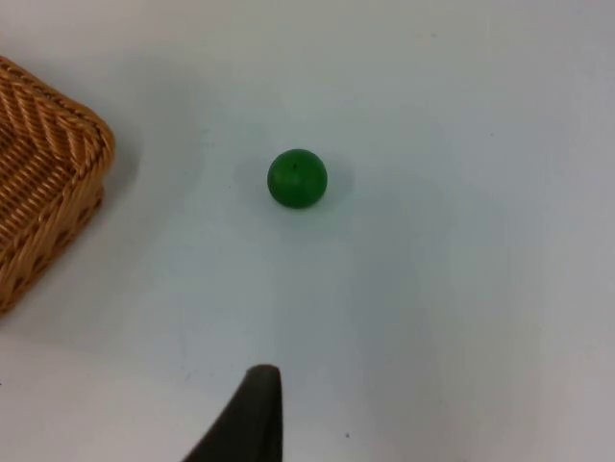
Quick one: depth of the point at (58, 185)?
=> Roughly 44.9 cm from the viewpoint.
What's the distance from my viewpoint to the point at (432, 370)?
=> The point at (432, 370) sits about 39.0 cm away.
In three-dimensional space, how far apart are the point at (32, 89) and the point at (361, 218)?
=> Approximately 25.5 cm.
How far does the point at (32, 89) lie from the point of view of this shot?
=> I'd estimate 42.2 cm.
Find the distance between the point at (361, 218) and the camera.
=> It's 44.2 cm away.
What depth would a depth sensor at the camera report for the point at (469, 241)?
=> I'd estimate 42.9 cm.
